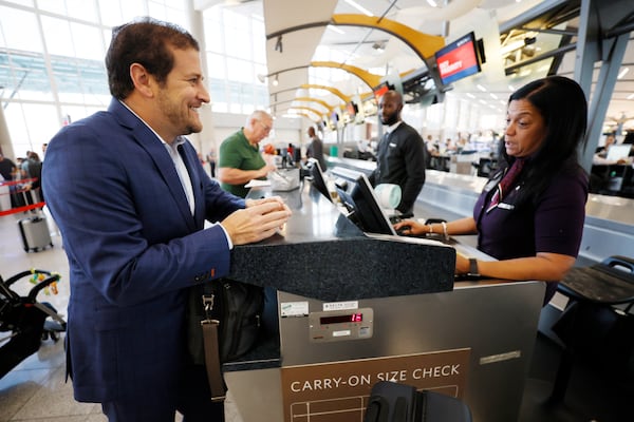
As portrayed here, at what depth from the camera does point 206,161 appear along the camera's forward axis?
42.2 feet

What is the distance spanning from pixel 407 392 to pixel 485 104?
90.9 feet

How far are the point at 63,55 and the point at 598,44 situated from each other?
51.1ft

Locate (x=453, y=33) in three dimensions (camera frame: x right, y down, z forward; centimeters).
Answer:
(220, -286, 457)

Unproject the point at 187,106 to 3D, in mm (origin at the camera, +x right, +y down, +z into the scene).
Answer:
(-391, -317, 860)

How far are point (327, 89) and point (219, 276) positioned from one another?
1172cm

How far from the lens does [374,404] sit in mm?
802

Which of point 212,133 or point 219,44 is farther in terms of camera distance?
point 219,44

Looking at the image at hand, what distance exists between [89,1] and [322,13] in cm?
1323

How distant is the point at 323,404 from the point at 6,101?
14407 millimetres

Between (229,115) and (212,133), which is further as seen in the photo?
(229,115)

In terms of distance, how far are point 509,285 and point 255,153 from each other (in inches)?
95.9

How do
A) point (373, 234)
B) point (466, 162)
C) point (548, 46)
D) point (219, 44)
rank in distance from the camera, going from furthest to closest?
point (219, 44) → point (466, 162) → point (548, 46) → point (373, 234)

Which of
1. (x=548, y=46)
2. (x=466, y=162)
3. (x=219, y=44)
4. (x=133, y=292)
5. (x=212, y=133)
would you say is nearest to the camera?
(x=133, y=292)

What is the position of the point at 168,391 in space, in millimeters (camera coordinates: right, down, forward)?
(-487, 594, 934)

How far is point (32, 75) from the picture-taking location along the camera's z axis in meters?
10.3

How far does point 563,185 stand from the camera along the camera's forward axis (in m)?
1.03

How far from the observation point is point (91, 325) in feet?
2.67

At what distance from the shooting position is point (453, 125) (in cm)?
2542

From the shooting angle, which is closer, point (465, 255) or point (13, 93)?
point (465, 255)

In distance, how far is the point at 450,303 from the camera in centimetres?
94

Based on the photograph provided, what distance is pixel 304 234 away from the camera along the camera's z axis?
0.87 metres

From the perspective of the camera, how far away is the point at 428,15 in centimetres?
381
